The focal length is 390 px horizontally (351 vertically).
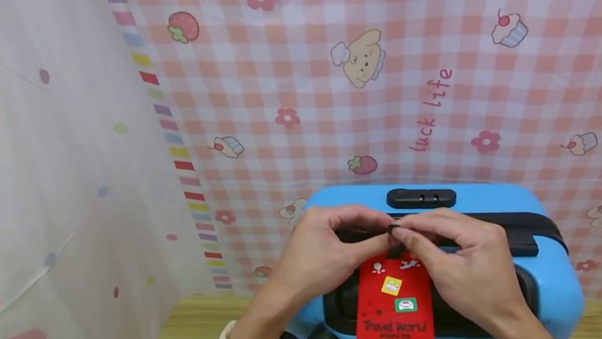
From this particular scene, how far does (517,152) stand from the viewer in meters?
0.527

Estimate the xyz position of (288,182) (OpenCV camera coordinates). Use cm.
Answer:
(-1.8, 2.3, 63.5)

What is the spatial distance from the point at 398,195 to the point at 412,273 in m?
0.121

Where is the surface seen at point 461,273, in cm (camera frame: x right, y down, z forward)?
(12.4, 9.0, 28.7)

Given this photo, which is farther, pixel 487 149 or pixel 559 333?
pixel 487 149

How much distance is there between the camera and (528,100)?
1.564 ft

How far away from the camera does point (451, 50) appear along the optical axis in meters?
0.476

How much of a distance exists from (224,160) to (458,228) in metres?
0.412

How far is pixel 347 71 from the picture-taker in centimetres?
49.6

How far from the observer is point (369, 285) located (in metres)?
0.356

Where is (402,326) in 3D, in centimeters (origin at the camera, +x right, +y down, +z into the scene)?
(8.6, 15.0, 32.4)

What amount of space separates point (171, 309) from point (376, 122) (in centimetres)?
60.5

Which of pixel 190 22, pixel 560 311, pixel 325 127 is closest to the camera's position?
pixel 560 311

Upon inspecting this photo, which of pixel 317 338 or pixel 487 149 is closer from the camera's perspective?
pixel 317 338

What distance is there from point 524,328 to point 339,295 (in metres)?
0.164

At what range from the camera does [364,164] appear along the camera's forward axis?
599 mm

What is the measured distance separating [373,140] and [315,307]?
291 millimetres

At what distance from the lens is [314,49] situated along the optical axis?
484mm

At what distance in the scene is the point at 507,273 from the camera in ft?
0.927

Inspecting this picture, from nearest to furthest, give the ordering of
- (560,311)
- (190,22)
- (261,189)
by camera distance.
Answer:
(560,311) → (190,22) → (261,189)

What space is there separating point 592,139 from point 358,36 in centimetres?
36.0

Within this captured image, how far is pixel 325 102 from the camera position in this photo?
530 millimetres
